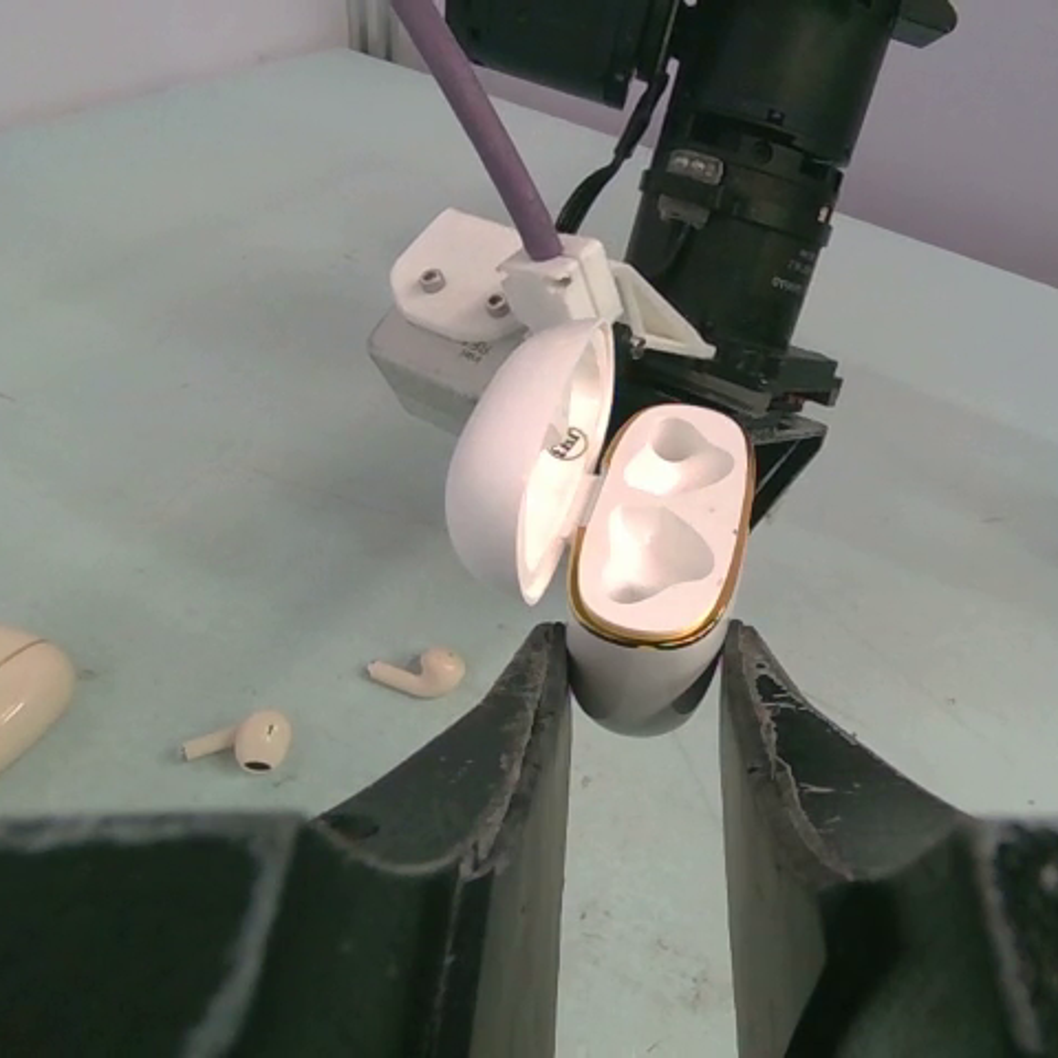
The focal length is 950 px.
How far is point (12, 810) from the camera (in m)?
0.262
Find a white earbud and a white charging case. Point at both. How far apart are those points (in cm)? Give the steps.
White earbud: pixel (433, 682), depth ≈ 30.9 cm
White charging case: pixel (633, 508), depth ≈ 13.4 cm
Gap across the image ≈ 8.9 cm
Depth gap = 30.9 − 13.4 = 17.5 cm
Distance = √(gap across the image² + depth gap²) = √(8.9² + 17.5²) = 19.6 cm
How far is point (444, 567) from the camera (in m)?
0.359
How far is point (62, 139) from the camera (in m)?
0.577
